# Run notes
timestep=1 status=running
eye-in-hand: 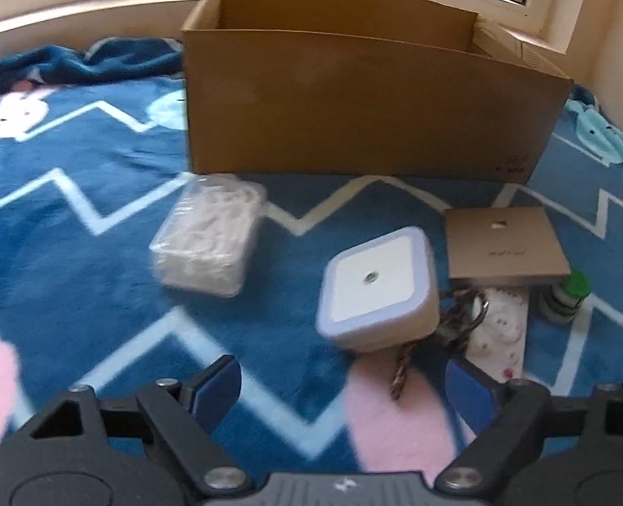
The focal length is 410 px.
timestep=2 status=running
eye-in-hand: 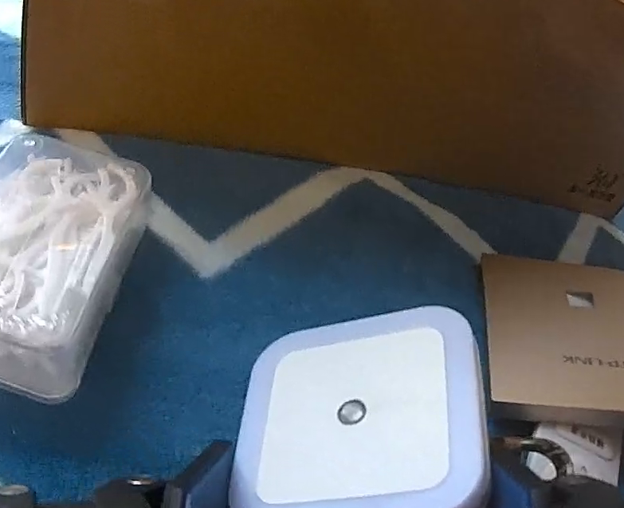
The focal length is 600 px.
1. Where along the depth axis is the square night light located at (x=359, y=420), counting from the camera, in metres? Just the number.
0.136
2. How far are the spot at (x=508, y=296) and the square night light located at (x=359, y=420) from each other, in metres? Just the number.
0.123
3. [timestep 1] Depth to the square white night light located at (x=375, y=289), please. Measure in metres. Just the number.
0.212
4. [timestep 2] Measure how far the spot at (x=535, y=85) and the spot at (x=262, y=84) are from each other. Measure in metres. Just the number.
0.125
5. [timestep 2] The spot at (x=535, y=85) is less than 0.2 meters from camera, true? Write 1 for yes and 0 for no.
0
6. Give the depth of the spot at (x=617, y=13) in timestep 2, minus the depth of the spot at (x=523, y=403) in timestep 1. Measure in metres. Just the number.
0.142
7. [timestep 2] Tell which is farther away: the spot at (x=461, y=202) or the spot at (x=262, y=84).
spot at (x=461, y=202)
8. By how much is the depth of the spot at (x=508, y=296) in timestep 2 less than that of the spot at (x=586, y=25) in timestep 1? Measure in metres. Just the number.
0.314
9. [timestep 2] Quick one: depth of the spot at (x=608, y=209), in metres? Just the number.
0.335
